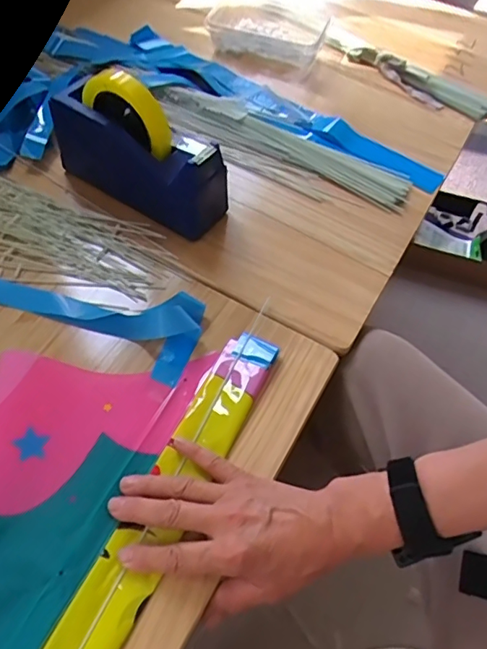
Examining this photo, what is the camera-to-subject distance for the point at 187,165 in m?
0.515

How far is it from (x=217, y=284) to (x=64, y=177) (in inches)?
9.50

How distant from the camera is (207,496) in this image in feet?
1.332

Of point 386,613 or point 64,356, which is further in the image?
point 386,613

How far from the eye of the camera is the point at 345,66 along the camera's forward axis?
79.2 centimetres

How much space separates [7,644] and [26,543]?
0.211ft

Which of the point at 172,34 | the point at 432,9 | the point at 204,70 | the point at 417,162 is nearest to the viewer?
the point at 417,162

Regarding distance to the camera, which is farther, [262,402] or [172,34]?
[172,34]

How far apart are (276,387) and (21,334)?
0.254 m

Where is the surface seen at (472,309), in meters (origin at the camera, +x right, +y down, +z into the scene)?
(0.528, -0.034, 1.198)

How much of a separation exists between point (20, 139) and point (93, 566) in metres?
0.508

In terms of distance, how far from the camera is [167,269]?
0.558m

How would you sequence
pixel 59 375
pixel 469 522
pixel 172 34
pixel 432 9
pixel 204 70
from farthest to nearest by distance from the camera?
1. pixel 432 9
2. pixel 172 34
3. pixel 204 70
4. pixel 59 375
5. pixel 469 522

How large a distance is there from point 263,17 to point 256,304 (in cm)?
52.9

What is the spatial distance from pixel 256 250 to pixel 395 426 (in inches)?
9.44

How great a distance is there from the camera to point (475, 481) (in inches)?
13.71

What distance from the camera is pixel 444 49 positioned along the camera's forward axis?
859 mm

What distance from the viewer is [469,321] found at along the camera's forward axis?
3.910 feet

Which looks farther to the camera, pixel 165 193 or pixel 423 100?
pixel 423 100

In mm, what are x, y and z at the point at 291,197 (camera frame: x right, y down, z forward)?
(59, -156, 639)

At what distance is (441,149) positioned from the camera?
2.424 ft

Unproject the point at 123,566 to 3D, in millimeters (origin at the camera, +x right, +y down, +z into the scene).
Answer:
(-90, 182, 390)

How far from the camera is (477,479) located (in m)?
0.348
